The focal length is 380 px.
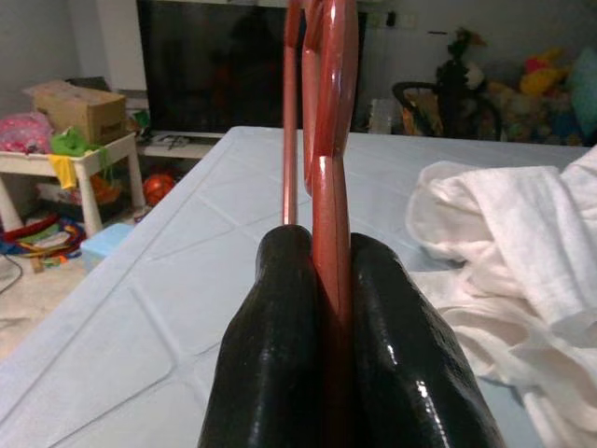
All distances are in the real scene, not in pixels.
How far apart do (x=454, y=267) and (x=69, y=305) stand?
30.3 cm

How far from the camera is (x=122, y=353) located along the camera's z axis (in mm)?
223

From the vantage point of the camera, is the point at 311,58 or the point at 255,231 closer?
the point at 311,58

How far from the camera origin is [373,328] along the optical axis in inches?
2.41

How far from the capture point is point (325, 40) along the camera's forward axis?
8.9 cm

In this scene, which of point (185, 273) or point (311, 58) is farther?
point (185, 273)

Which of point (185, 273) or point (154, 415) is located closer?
point (154, 415)

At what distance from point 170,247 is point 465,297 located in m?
0.247

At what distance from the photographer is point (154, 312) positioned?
258 millimetres

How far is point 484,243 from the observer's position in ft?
0.892

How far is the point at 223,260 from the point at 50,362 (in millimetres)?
142

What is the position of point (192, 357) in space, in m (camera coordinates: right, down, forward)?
(-0.066, 0.079, 0.224)

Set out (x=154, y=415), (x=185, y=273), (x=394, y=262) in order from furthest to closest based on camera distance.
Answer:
(x=185, y=273) → (x=154, y=415) → (x=394, y=262)

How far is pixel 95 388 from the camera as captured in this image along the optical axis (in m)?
0.200

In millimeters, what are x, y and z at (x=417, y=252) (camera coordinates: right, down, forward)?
(107, 28, 359)

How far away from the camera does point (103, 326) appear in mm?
243

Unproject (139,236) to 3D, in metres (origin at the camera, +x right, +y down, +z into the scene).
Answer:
(-0.154, 0.012, 0.354)

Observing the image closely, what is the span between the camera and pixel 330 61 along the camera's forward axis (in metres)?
0.086

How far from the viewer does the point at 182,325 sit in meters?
0.249

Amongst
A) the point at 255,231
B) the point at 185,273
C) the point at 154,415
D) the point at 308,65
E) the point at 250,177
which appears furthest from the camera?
the point at 250,177

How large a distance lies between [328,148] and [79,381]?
0.199m

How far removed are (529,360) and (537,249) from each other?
0.211 feet

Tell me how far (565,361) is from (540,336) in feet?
0.055
